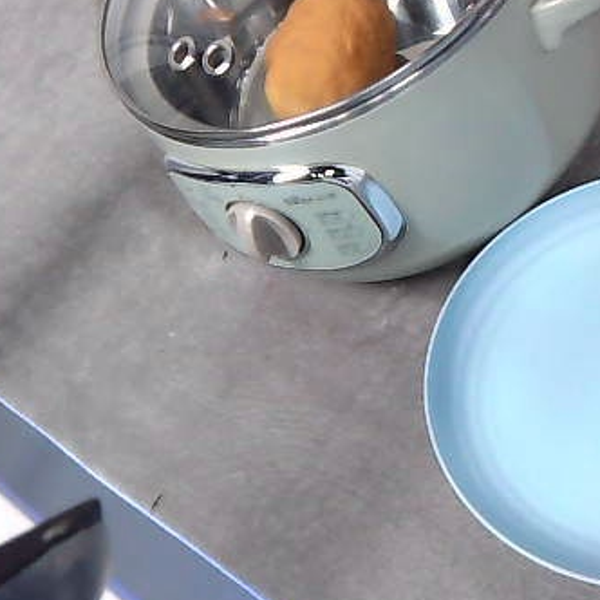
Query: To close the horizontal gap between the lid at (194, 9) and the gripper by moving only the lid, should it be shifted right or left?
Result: Right.
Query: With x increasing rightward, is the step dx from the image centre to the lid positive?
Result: No.
